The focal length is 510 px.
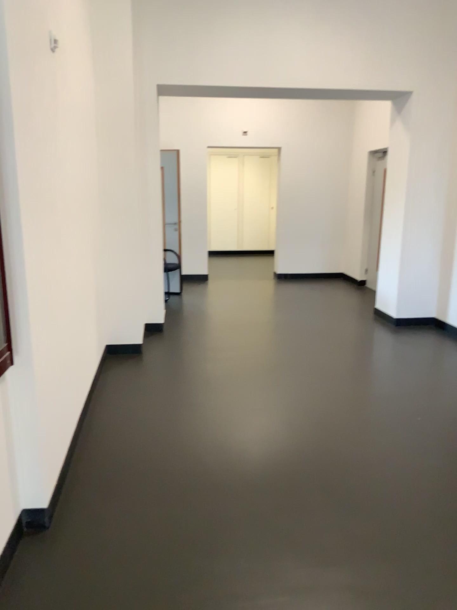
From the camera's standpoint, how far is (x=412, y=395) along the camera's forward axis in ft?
12.2

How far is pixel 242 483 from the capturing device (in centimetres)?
258

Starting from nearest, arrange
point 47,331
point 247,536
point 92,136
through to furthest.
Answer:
point 247,536 → point 47,331 → point 92,136

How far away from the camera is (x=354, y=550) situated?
2.12 m

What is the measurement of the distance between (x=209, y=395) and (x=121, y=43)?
284 centimetres

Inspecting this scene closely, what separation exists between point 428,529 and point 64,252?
7.55 ft

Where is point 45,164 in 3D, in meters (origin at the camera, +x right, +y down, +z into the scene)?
(-0.87, -0.65, 2.38)

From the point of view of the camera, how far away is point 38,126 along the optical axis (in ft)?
7.36

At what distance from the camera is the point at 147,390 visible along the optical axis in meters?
3.74

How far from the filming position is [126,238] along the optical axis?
172 inches

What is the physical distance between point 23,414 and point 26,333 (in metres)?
0.35

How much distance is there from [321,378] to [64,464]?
6.92ft

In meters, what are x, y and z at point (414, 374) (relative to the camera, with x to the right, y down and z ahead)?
(1.51, 0.58, 4.13)

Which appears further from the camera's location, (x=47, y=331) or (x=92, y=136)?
(x=92, y=136)

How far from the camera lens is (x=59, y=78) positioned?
272 cm

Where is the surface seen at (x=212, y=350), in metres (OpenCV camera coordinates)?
(-0.16, 0.44, 4.68)

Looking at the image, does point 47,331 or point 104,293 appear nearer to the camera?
point 47,331

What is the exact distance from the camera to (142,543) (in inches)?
84.4

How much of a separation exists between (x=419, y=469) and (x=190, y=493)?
1.24 meters

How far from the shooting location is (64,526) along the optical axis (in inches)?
88.4

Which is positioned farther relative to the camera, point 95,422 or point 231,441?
point 95,422

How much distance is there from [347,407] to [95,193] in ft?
8.49

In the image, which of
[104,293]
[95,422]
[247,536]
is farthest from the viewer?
[104,293]
